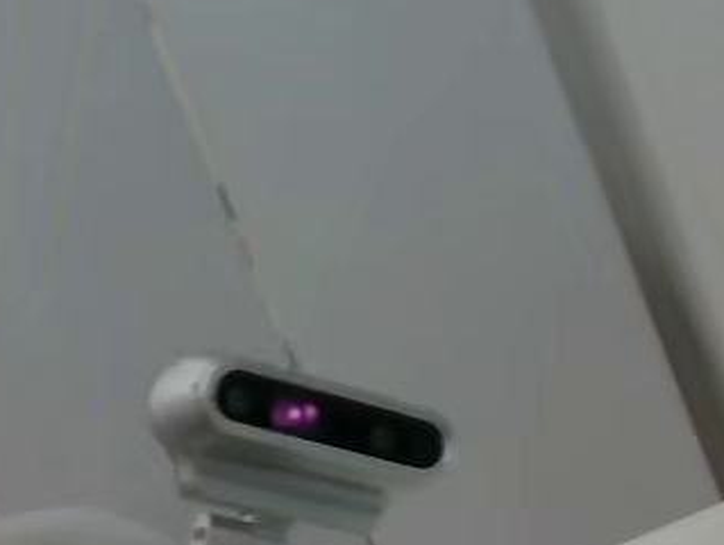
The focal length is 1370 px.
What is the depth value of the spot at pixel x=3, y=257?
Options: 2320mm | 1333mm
1333mm
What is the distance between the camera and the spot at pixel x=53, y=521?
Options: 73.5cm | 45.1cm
45.1cm
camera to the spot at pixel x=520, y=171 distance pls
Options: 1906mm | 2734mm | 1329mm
1329mm
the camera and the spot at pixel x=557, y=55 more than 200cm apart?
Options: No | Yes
No
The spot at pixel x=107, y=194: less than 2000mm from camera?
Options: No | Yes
Yes
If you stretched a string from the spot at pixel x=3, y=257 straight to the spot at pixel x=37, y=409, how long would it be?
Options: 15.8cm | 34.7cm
15.8cm
